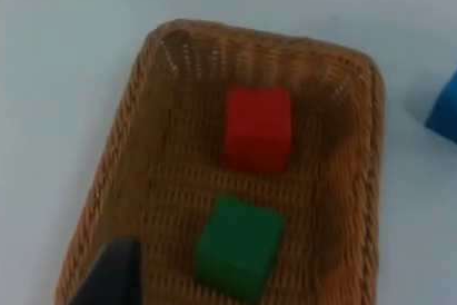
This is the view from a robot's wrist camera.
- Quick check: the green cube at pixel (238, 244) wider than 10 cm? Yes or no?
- No
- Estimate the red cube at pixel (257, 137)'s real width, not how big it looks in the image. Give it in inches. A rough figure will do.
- 2 in
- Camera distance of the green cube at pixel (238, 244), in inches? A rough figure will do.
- 18 in
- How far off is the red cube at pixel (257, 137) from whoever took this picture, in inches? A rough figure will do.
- 20 in
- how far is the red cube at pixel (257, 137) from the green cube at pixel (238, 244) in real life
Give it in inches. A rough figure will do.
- 4 in
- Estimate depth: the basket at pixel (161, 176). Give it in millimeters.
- 544 mm
